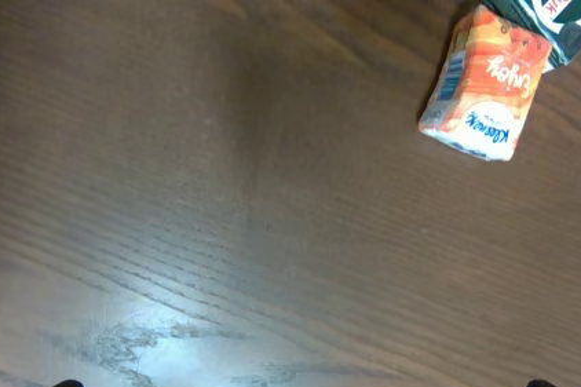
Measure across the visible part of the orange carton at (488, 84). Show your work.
Physical size ≈ 5.4 cm
Edges: (443, 67), (532, 101)
Size in pixels = √((532 - 443)² + (101 - 67)²) = 95 px
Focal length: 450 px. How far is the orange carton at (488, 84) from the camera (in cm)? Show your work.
Distance = focal length × physical size / size in pixels = 450 × 5.4 / 95 = 25.6 cm
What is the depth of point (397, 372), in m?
0.303
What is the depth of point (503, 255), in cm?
30.2
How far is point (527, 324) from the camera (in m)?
0.313
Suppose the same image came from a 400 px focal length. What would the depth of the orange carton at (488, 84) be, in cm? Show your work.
Distance = focal length × physical size / size in pixels = 400 × 5.4 / 95 = 22.7 cm
